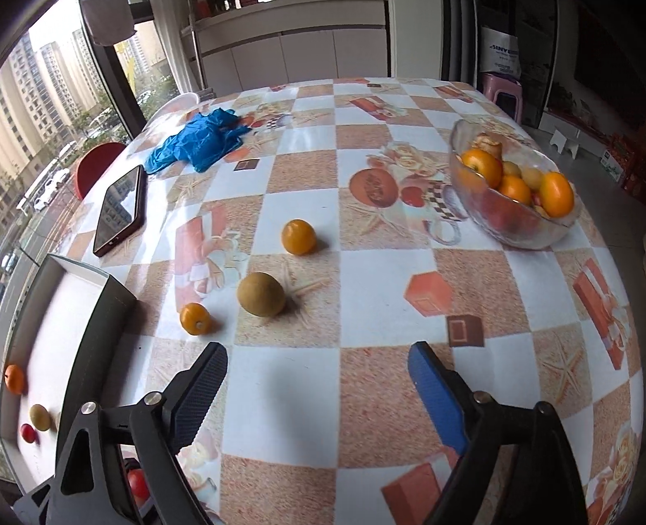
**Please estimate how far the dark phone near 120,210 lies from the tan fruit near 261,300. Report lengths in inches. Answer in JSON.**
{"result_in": 9.7}

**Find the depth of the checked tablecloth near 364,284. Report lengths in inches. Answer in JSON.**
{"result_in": 6.1}

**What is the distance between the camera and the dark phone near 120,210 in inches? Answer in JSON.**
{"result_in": 9.1}

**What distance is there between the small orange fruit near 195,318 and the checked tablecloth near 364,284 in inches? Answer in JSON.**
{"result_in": 4.1}

